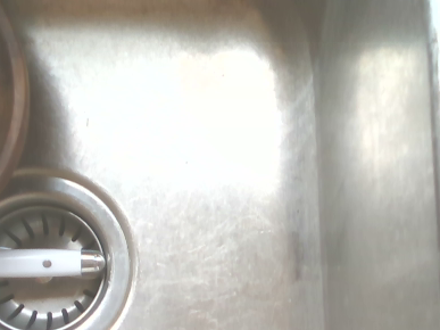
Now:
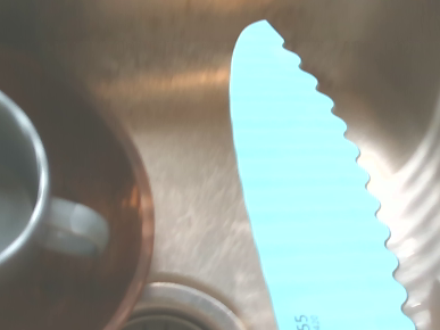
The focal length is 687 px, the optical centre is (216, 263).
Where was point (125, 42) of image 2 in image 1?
out of view
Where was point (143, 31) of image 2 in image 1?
out of view
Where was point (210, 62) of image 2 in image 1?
out of view
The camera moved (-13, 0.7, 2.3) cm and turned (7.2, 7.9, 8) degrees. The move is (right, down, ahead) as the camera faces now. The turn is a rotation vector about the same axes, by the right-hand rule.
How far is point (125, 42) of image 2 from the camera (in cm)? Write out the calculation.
Same point in image 1: out of view, so can't triangulate
Depth by eye ≈ 37.7 cm
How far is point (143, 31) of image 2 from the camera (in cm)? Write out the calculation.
Same point in image 1: out of view, so can't triangulate
Depth by eye ≈ 37.2 cm
